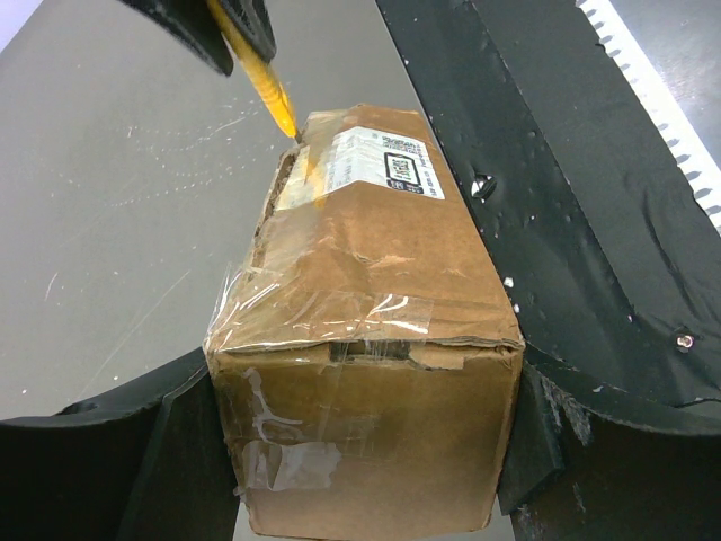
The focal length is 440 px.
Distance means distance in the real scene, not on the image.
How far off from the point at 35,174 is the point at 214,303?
0.406 meters

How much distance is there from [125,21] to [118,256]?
295 millimetres

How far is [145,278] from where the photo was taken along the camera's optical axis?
0.459 m

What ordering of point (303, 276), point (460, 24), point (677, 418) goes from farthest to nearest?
point (460, 24), point (303, 276), point (677, 418)

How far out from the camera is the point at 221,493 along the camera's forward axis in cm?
6.6

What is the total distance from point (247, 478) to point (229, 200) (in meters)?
0.366

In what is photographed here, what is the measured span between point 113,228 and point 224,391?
49.3cm

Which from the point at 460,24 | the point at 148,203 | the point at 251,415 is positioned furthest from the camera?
the point at 148,203

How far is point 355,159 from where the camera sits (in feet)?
0.551

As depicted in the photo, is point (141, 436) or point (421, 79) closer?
point (141, 436)

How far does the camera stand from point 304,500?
0.103 metres

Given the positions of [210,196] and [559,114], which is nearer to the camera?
[559,114]

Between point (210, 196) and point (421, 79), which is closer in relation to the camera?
point (421, 79)

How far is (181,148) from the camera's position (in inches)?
17.93

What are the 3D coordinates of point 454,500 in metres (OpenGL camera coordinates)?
(0.022, -0.056, -0.107)

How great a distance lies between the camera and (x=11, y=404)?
56.0 cm

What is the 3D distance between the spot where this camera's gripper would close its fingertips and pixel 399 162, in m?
0.067

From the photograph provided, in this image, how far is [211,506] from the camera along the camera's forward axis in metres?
0.066

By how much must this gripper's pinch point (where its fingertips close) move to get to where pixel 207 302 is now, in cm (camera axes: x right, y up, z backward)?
(-14.9, -1.0, -26.2)

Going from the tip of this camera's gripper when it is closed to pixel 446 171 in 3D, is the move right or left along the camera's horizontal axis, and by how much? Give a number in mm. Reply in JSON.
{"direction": "right", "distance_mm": 31}

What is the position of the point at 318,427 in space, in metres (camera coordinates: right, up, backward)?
(-0.010, -0.034, -0.094)

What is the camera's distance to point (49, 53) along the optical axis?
0.621 metres

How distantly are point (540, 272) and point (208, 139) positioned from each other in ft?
1.111

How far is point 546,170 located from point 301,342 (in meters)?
0.236

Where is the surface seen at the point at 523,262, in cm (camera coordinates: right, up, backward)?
(9.9, 0.6, -27.7)

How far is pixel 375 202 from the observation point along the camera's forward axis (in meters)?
0.137

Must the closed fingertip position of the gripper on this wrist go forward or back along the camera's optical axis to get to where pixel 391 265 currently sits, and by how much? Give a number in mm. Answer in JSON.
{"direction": "back", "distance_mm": 39}
